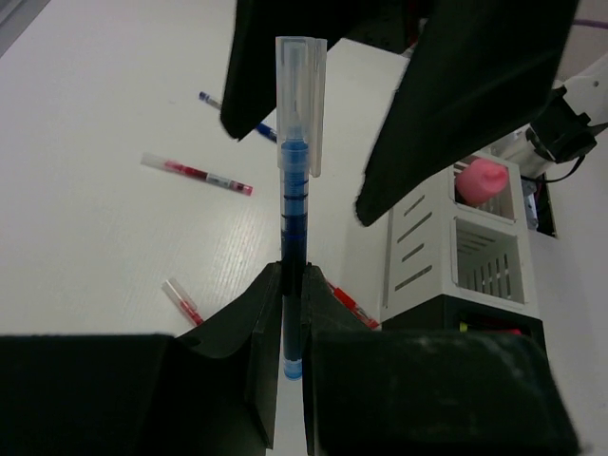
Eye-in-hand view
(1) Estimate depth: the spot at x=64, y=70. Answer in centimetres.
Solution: About 48.8 centimetres.
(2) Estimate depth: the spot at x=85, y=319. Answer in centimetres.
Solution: About 36.7 centimetres.
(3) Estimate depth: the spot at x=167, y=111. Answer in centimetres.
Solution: About 50.1 centimetres.
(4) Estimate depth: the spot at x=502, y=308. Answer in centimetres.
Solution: About 34.4 centimetres.
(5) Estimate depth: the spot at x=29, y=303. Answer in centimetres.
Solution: About 36.1 centimetres.
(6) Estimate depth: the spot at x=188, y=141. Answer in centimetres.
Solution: About 48.8 centimetres.
